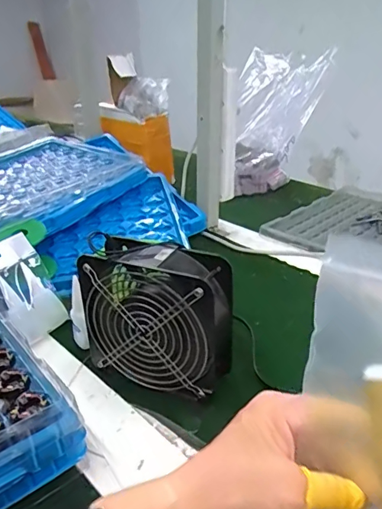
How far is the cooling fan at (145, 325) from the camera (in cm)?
49.3
